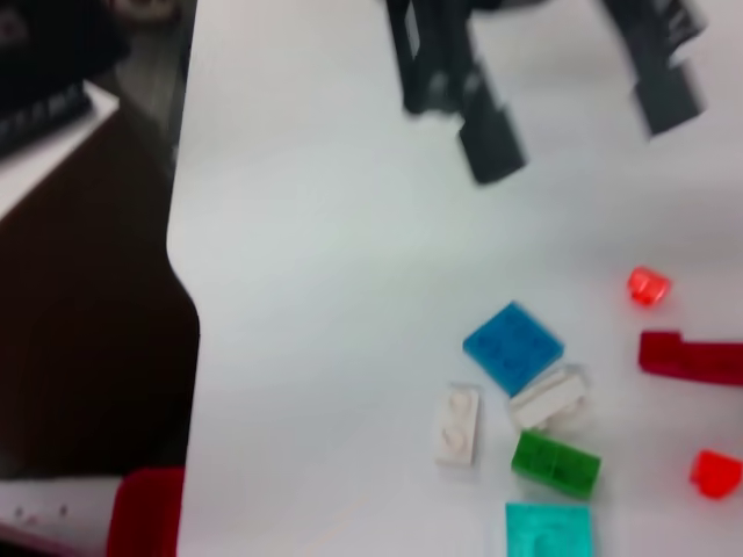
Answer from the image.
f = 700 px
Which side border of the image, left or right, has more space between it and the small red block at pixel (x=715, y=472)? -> Left.
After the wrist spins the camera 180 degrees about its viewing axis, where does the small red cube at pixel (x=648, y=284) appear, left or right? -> Left.
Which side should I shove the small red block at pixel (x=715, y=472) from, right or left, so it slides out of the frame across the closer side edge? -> Left.
